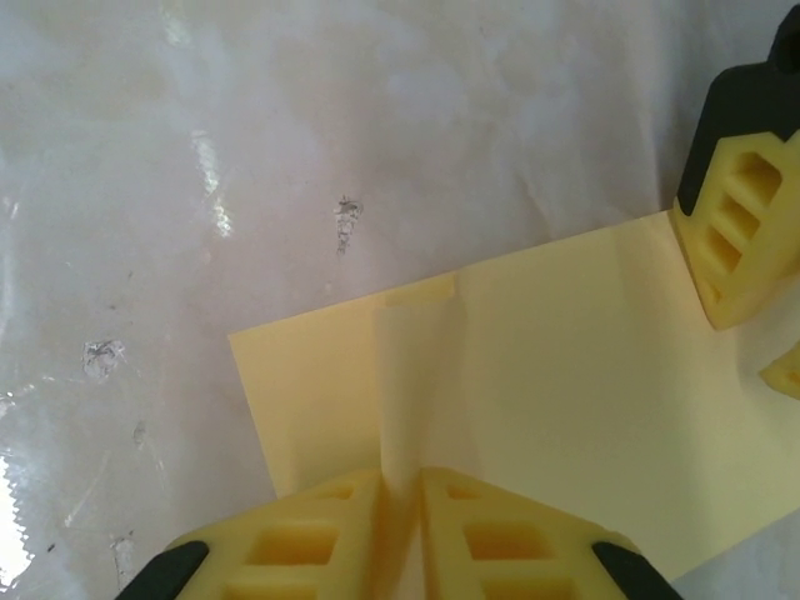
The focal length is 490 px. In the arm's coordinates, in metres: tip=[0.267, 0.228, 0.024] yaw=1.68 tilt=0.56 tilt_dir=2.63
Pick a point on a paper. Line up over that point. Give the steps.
Paper: pixel (570, 378)
Spot straight below the gripper: (389, 476)
Gap right in the picture ≈ 0.048 m
Gap up in the picture ≈ 0.018 m
Picture right, in the arm's axes = (cos(yaw), sin(yaw)) = (cos(1.68), sin(1.68)) = (-0.109, 0.994)
Picture up, in the arm's axes = (-sin(yaw), cos(yaw)) = (-0.994, -0.109)
Move = gap right · picture right + gap up · picture up = 0.048 · (-0.109, 0.994) + 0.018 · (-0.994, -0.109) = (-0.023, 0.046) m
New position = tip + move = (0.267, 0.228) + (-0.023, 0.046) = (0.244, 0.274) m
Length of the move = √((-0.023)² + 0.046²) = 0.051 m
Already lined up (within 0.02 m)? 0.051 ≥ 0.02, so no
